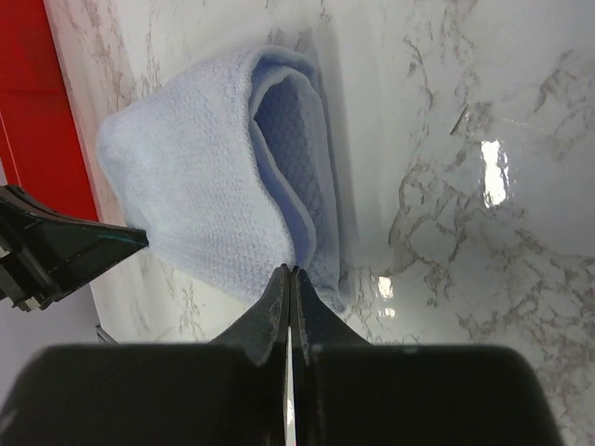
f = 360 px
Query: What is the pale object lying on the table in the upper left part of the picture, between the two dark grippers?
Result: A folded cloth or towel
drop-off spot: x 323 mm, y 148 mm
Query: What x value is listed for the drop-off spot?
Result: 323 mm
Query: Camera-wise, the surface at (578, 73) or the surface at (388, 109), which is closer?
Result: surface at (578, 73)
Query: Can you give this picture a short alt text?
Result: Black grippers at a pale towel on a marbled tabletop
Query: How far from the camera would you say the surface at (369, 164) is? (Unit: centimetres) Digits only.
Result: 13.8
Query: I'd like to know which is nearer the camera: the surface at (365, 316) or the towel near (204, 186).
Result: surface at (365, 316)
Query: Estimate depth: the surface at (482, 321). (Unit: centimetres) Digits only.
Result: 11.8
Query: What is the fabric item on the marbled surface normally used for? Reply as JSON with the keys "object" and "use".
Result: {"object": "towel", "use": "drying or wiping things"}
